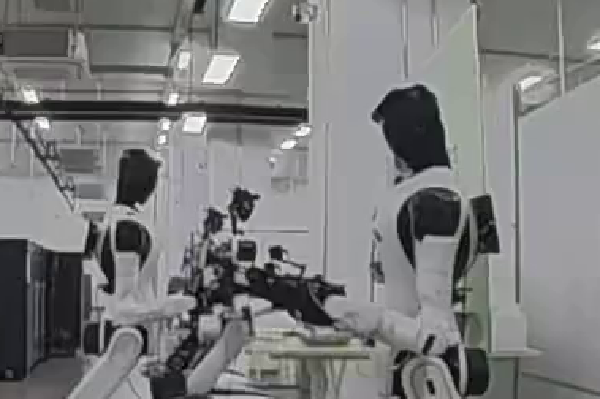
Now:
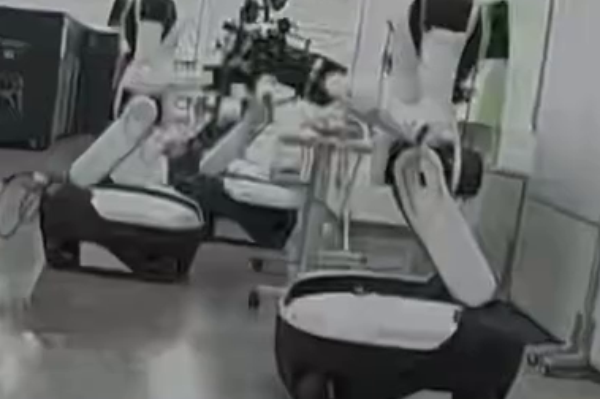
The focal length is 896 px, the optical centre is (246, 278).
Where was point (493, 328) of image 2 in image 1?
out of view
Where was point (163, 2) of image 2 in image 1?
[137, 231]
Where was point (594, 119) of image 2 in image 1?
[582, 288]
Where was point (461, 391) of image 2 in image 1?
out of view
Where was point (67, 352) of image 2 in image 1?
out of view
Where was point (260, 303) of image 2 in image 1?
out of view
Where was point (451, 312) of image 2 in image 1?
out of view
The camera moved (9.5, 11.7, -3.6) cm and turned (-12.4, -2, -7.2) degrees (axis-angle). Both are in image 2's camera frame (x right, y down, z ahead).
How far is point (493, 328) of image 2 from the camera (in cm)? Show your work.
In image 1: out of view, so can't triangulate
Estimated depth ≈ 243.4 cm
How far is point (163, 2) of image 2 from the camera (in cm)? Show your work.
In image 1: (137, 231)
Lens distortion: too large to triangulate
Estimated depth ≈ 362.3 cm
